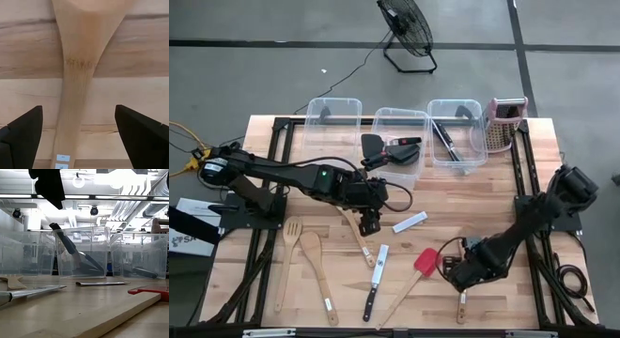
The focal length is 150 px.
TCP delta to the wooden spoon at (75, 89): 0.3 cm to the left, 0.8 cm up, 2.0 cm forward
